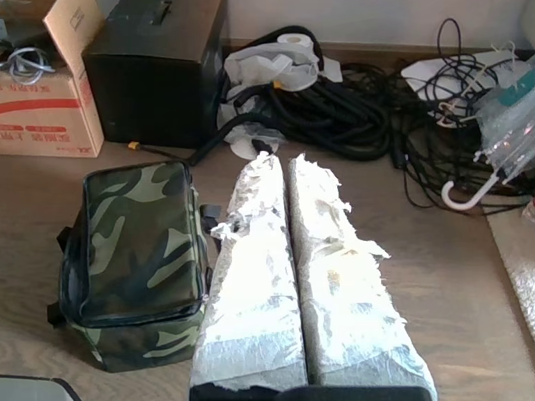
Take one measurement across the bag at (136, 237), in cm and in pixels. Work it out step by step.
Real span ≈ 35.7 cm
Edges: (117, 371), (147, 164)
Apparent span = sqrt((147 - 117)^2 + (371 - 164)^2) = 209 px
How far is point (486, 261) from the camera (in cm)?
89.3
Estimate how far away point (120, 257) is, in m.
0.70
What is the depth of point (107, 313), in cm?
64.2
